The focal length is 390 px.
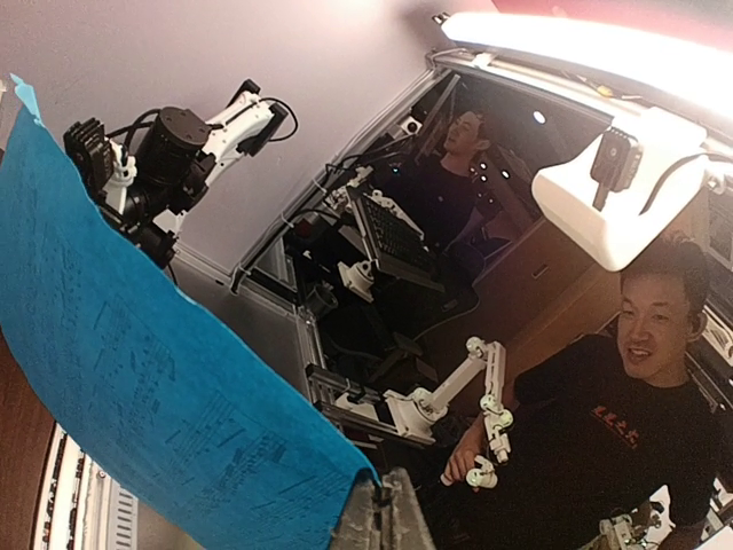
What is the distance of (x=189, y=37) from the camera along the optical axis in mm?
590

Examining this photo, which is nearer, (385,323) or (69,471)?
(69,471)

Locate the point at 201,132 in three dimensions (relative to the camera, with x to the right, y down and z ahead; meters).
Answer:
(-0.167, -0.147, 0.322)

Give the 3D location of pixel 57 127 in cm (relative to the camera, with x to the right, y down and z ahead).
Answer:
(-69.8, -34.9, 59.6)

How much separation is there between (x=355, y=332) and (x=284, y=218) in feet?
4.259

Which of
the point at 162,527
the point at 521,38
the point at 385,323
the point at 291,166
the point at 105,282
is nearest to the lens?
the point at 105,282

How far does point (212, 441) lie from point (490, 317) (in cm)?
289.4

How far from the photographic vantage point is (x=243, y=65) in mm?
660

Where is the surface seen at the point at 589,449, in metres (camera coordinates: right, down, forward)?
(0.435, 0.331, 0.659)

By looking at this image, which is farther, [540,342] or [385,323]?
[540,342]

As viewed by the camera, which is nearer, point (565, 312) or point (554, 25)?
point (554, 25)

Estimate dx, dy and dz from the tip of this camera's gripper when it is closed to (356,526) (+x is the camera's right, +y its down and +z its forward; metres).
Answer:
(-0.005, -0.006, -0.027)

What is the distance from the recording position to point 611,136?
262 millimetres

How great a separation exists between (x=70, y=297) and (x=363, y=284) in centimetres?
142.7

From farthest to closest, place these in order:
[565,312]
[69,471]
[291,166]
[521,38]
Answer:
[565,312], [291,166], [521,38], [69,471]

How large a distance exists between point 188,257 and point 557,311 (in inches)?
94.99

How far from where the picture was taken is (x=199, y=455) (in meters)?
0.103

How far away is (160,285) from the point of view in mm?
83

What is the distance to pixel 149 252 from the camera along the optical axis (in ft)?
1.890

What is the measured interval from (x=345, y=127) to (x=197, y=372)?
80.1cm

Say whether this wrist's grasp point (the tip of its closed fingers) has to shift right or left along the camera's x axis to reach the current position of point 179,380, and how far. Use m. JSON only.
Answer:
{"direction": "left", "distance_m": 0.054}

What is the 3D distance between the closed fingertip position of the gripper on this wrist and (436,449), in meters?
1.060

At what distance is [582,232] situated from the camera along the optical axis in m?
0.282

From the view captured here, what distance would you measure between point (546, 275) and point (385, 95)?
2.262 metres

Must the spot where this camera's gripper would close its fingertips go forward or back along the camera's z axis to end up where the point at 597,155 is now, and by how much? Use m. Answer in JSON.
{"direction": "forward", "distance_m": 0.185}

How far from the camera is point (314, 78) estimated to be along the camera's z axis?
71.4cm

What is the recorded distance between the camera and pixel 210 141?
43.1 cm
